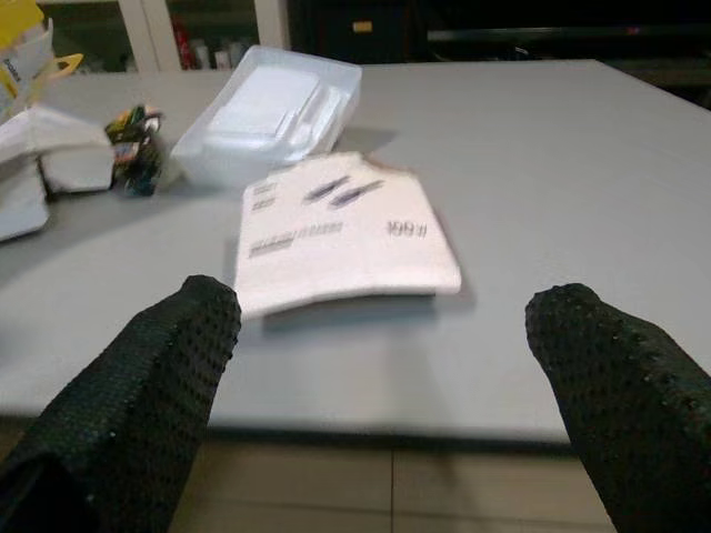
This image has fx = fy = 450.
Q1. Pixel (328, 408) from pixel (343, 253), distance, in inches? Write numbers in words.
A1. Three inches.

Q2. i need the depth for pixel (328, 408)
(Unit: inches) Write numbers in words.
A2. Seven inches.

Q3. Guess how far pixel (118, 152) is from the lens. (Unit: inches) Write numbers in words.
A3. Fourteen inches.

Q4. Range to pixel (333, 423), in inches? Write numbers in words.
A4. Six inches.

Q5. If you stretched a string from pixel (380, 404) straight to pixel (226, 278), how long would it be, in inches? Write numbers in words.
A5. Five inches.

Q6. Which one is closer to the lens, pixel (380, 404) or pixel (3, 162), in this image?
A6. Pixel (380, 404).

Q7. In this picture, how far from the camera is pixel (343, 253), in inches? Write numbers in words.
A7. Eight inches.

